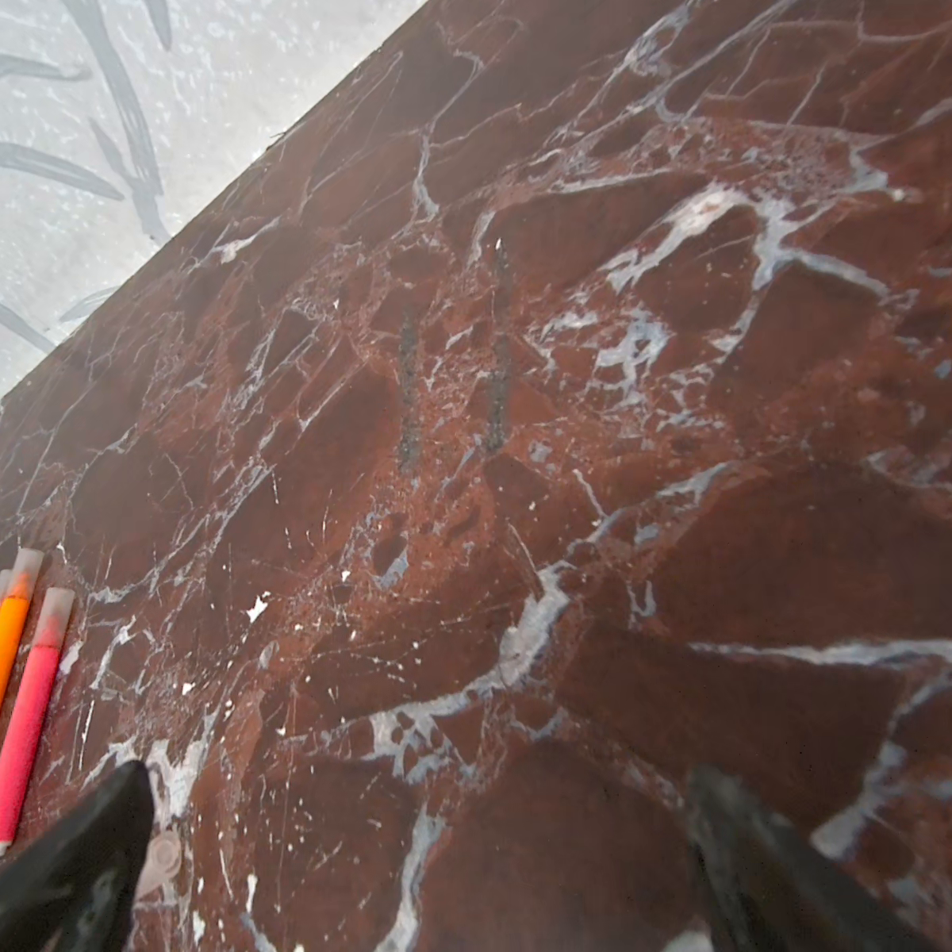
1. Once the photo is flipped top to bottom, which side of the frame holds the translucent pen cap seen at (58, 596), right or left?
Left
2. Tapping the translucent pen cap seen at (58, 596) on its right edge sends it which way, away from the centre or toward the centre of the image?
Away from the centre
